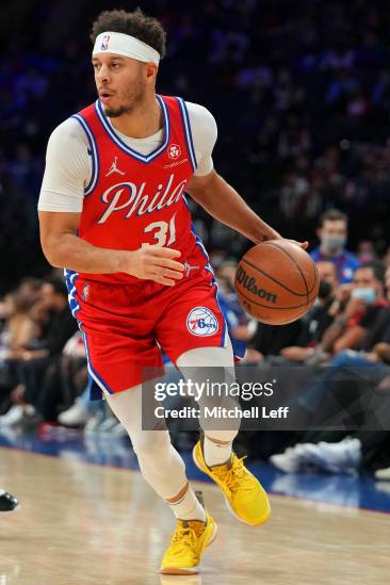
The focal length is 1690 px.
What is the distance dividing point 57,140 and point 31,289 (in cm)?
1240

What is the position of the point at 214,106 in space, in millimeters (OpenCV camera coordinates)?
(324, -3066, 27831)

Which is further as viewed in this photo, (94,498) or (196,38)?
(196,38)

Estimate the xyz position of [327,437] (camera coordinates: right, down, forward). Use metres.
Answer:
(0.92, 1.01, 11.75)

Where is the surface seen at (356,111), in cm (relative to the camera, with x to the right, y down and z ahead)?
(229, -257, 2399)

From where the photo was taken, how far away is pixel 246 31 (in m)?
29.9

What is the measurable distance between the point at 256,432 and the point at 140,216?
6157mm

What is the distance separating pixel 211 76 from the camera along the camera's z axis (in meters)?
29.2

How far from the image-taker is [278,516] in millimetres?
9164

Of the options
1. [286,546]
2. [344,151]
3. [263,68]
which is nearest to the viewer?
[286,546]

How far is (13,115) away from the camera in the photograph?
101ft

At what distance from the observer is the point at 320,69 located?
25889 mm

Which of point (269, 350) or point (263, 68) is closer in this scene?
point (269, 350)

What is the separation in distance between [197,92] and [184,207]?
21.9 metres

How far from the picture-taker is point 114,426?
15998mm

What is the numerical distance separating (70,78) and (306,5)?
467 centimetres

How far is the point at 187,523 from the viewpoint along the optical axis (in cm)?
700

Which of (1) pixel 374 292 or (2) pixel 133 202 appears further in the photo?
(1) pixel 374 292

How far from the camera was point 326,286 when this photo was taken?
12.7 m

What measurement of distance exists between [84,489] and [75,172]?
4695 millimetres

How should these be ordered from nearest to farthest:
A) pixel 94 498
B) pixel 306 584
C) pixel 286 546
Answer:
pixel 306 584
pixel 286 546
pixel 94 498

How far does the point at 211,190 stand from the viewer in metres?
7.28

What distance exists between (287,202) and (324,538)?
12.7 meters
